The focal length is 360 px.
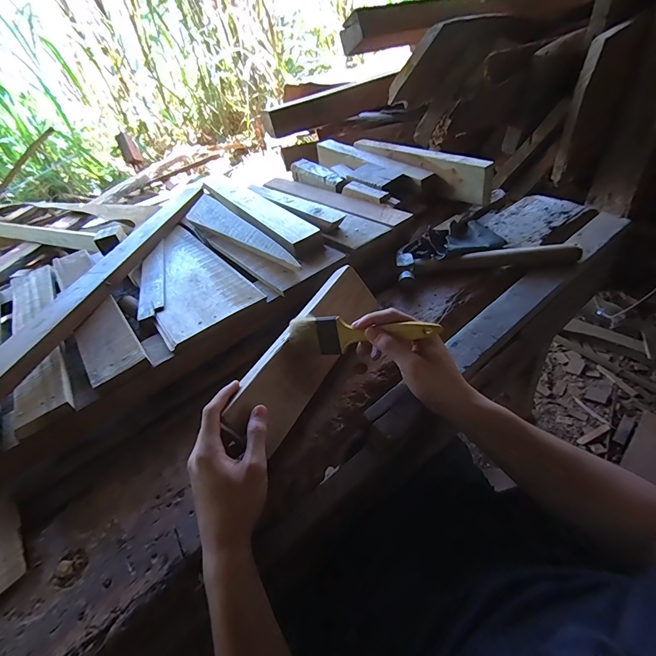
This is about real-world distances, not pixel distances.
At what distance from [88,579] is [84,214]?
6.046ft

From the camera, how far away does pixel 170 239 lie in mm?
758

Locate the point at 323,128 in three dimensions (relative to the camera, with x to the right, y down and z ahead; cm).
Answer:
(-2.2, -103.2, 185.0)

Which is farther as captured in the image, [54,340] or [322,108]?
[322,108]

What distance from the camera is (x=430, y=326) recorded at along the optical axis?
38.1 centimetres

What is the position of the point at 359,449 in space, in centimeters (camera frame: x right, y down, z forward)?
(3.8, 14.6, 43.1)

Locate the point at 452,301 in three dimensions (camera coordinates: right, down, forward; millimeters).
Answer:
(193, -41, 554)

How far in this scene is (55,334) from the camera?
19.39 inches

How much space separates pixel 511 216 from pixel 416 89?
0.847 m

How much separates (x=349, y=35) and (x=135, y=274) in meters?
1.128

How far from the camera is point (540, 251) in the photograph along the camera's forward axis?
55.5 cm

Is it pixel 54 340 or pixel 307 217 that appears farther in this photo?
pixel 307 217

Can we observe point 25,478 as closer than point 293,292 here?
Yes

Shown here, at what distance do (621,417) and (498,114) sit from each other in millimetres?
1005

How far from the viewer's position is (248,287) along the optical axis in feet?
1.844

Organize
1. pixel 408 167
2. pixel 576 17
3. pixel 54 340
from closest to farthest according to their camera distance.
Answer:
pixel 54 340 < pixel 408 167 < pixel 576 17

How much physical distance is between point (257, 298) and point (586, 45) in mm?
1243

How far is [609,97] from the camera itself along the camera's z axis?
42.16 inches

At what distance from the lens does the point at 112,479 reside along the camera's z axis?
426 millimetres

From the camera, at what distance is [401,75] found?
1233 millimetres

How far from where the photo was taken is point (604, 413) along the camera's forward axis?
3.541 feet

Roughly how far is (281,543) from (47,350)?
1.322 ft

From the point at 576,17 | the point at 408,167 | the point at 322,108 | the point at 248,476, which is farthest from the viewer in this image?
the point at 322,108
